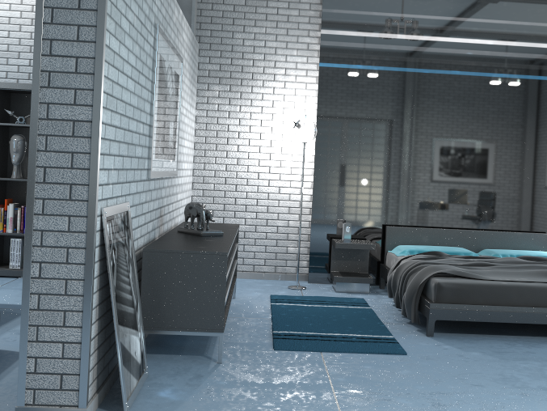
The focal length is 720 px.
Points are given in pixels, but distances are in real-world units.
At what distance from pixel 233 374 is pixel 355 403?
0.80 meters

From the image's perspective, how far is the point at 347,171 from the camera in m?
7.66

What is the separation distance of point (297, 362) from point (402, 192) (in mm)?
3557

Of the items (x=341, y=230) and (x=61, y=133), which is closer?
(x=61, y=133)

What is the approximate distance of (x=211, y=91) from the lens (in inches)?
305

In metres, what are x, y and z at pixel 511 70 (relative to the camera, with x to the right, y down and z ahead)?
(2.59, -1.46, 7.63)

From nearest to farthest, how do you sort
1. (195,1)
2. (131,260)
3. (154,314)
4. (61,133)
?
(61,133) → (131,260) → (154,314) → (195,1)

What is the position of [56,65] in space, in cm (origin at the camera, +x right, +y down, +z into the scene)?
(-98, -63, 326)

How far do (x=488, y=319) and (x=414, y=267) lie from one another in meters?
0.87

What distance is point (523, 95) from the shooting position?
7645 millimetres

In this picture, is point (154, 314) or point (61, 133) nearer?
point (61, 133)

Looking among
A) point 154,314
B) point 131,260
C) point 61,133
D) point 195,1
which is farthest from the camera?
point 195,1

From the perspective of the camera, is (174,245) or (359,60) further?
(359,60)

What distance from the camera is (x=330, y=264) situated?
7704 millimetres

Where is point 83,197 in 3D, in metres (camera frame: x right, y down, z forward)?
(-0.86, -0.04, 3.29)

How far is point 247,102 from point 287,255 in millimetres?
1716

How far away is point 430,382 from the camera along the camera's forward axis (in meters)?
4.21

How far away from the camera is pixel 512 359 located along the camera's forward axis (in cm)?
482

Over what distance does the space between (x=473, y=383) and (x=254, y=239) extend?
154 inches

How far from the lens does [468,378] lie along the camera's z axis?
4328 mm

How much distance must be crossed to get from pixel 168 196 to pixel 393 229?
8.95ft

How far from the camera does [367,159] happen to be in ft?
25.1

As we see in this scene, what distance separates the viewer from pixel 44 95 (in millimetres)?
3267
